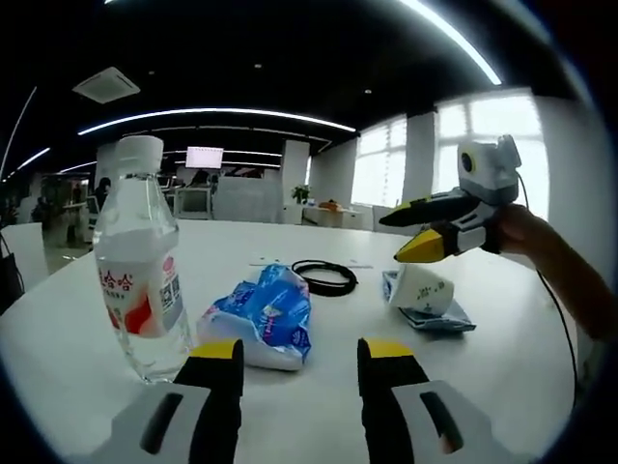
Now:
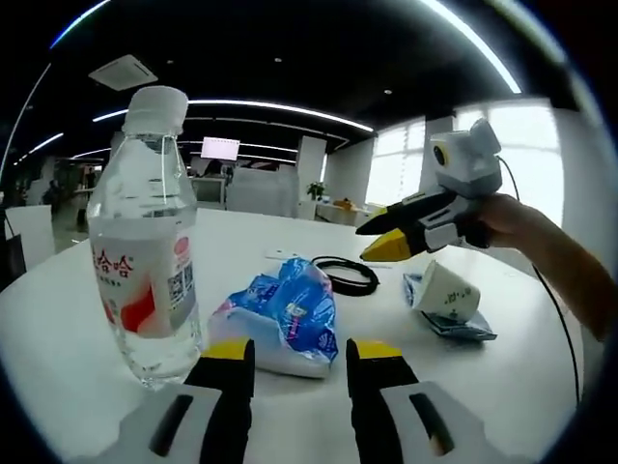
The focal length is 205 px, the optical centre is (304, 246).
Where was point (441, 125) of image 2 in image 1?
[422, 121]
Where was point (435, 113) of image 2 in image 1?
[416, 110]
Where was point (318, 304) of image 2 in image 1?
[294, 305]
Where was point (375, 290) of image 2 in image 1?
[353, 289]
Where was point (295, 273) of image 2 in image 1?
[271, 278]
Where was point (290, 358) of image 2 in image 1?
[265, 353]
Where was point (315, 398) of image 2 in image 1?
[292, 389]
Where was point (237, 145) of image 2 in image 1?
[220, 153]
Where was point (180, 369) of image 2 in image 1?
[174, 366]
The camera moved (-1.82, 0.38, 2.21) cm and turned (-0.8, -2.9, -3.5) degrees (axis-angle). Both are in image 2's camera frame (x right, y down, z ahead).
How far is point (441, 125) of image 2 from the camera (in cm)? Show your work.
Same point in image 1: (422, 121)
Lens distortion: too large to triangulate
Estimated depth ≈ 224.5 cm
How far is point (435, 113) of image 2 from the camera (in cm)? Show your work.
Same point in image 1: (416, 110)
Lens distortion: too large to triangulate
Estimated depth ≈ 231.7 cm
